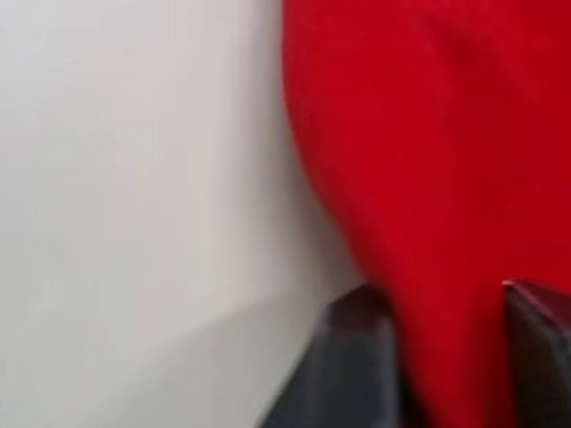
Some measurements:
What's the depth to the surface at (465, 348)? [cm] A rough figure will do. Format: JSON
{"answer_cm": 8}
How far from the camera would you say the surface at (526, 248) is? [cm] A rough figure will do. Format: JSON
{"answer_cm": 10}
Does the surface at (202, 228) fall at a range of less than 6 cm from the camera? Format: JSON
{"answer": false}
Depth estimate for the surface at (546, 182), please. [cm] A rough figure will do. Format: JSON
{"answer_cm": 11}
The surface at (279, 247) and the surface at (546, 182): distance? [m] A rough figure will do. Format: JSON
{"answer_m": 0.04}
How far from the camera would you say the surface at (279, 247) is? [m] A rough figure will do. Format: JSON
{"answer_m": 0.10}
